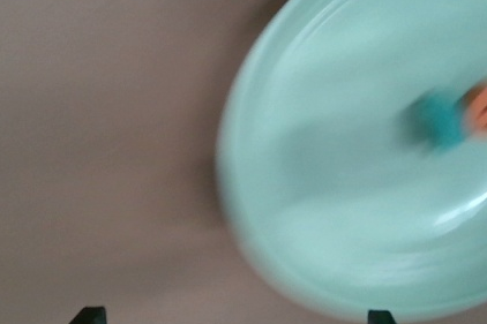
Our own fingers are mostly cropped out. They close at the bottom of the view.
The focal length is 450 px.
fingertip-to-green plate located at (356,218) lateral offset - 6cm to the right
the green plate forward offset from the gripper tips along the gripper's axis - 8cm
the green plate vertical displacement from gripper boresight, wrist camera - 2cm up
